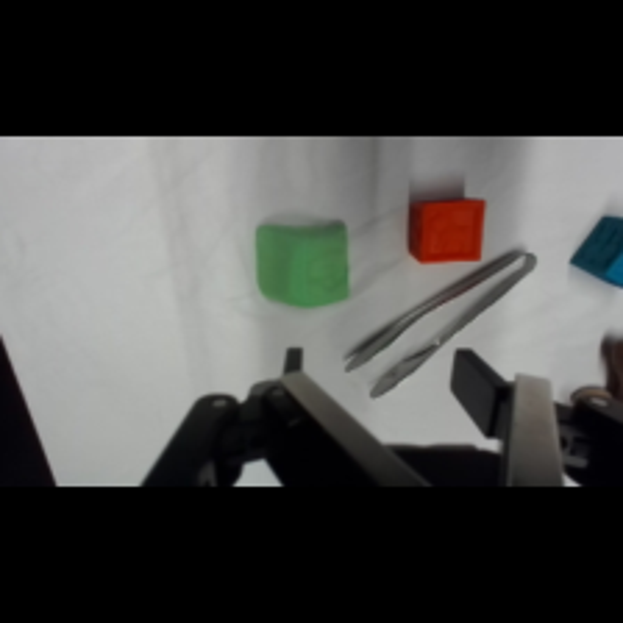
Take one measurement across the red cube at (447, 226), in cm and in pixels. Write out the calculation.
Real size ~ 5.5 cm
Edges: (447, 201), (447, 262)
Size in pixels = 262 - 201 = 61 px
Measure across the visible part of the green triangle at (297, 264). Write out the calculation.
Real size ~ 9.4 cm
Edges: (257, 264), (346, 264)
Size in pixels = 346 - 257 = 89 px
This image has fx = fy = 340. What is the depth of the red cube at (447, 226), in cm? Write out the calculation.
Distance from the camera = focal length * real size / size in pixels = 340 * 5.5 / 61 = 30.7 cm
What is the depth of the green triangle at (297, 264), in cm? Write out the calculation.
Distance from the camera = focal length * real size / size in pixels = 340 * 9.4 / 89 = 35.9 cm
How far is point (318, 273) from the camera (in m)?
0.343
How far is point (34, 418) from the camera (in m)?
0.460
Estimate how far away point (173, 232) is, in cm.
36.8
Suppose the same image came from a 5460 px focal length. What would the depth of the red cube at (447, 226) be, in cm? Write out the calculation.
Distance from the camera = focal length * real size / size in pixels = 5460 * 5.5 / 61 = 492.3 cm
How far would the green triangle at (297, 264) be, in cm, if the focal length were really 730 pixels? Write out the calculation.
Distance from the camera = focal length * real size / size in pixels = 730 * 9.4 / 89 = 77.1 cm
